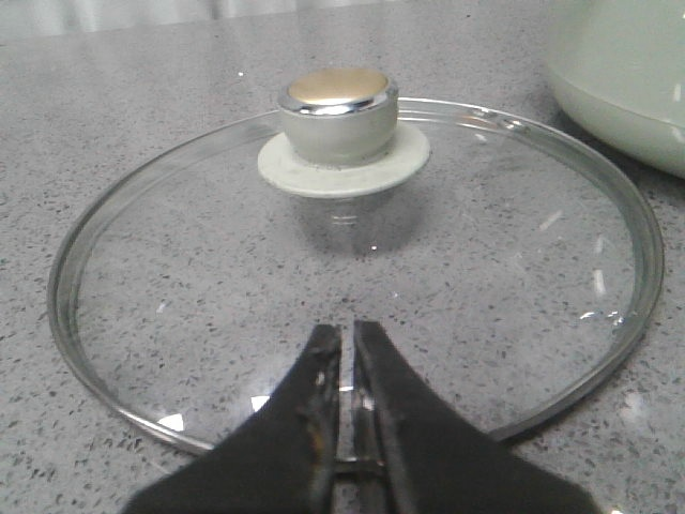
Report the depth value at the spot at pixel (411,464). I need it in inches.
Around 2.4 in.

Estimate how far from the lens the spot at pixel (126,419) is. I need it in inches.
Roughly 6.3 in from the viewpoint.

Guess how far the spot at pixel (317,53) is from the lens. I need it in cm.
That's 47.3 cm.

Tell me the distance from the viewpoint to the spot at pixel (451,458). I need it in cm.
6.3 cm or so.

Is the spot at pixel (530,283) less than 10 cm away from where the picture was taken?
No.

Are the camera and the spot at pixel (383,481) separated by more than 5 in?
No.

